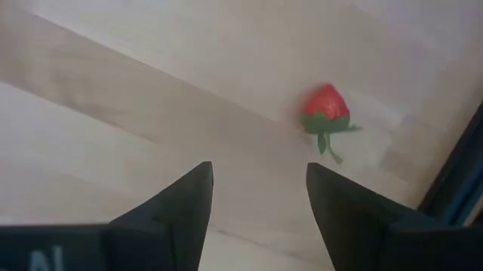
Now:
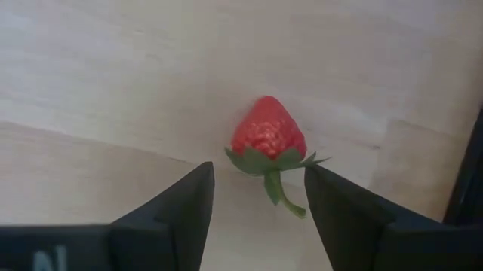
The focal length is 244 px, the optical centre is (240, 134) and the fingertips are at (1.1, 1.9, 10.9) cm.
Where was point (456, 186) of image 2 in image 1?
[443, 168]
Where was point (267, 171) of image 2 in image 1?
[322, 130]
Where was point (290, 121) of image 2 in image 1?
[342, 100]
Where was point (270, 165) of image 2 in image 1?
[326, 126]
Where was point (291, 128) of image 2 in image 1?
[343, 105]
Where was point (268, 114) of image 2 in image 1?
[330, 94]
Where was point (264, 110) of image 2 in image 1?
[328, 92]
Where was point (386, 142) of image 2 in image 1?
[399, 129]
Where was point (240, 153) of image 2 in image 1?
[311, 115]
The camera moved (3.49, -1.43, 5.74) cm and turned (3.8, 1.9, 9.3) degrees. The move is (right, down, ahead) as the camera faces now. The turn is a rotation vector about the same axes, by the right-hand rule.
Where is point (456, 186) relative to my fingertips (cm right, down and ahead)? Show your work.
Match in image 1: (443, 168)
Lens distortion: small
Corrected for the turn = (443, 168) rotated by (-3.8, -1.9, -9.3) degrees = (435, 151)
Disparity in y = 151 - 186 = -35 px
Pixels from centre = 151 - 134 = 17 px
Depth = (focal length * move down - pixels from centre * move ahead) / disparity = (244 * (-1.43) - 17 * 5.74) / (-35) = (-348.92 - 97.58) / (-35) = -446.5 / (-35) = 12.8 cm
Right of the camera ~ 11.5 cm
Down from the camera ~ 2.8 cm
Offset = (right, down, depth) - fingertips = (11.5, 2.8, 12.8) - (1.1, 1.9, 10.9) = (10.4, 0.9, 1.9) cm
Between the fingers? no
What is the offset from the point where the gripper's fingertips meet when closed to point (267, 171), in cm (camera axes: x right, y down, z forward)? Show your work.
Match in image 1: (322, 130)
Lens distortion: small
Corrected for the turn = (322, 130) rotated by (-3.8, -1.9, -9.3) degrees = (313, 134)
Disparity in x = 313 - 267 = 46 px
Pixels from centre = 313 - 240 = 73 px
Depth = (focal length * move right - pixels from centre * move ahead) / disparity = (244 * 3.49 - 73 * 5.74) / 46 = (851.56 - 419.02) / 46 = 432.54 / 46 = 9.4 cm
Right of the camera = (x - centre x) * depth / focal length = (267 - 240) * 9.4 / 244 = 1.0 cm
Down from the camera = (y - centre y) * depth / focal length = (171 - 134) * 9.4 / 244 = 1.4 cm
Offset = (right, down, depth) - fingertips = (1.0, 1.4, 9.4) - (1.1, 1.9, 10.9) = (-0.1, -0.5, -1.5) cm
Between the fingers? yes
